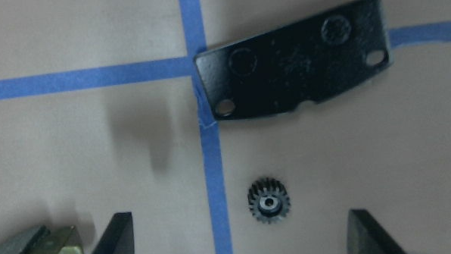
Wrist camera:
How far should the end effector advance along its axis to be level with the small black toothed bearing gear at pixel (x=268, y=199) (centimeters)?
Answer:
2.6 centimeters or so.
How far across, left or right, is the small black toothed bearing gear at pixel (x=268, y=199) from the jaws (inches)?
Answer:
0.7 inches to the right, roughly.
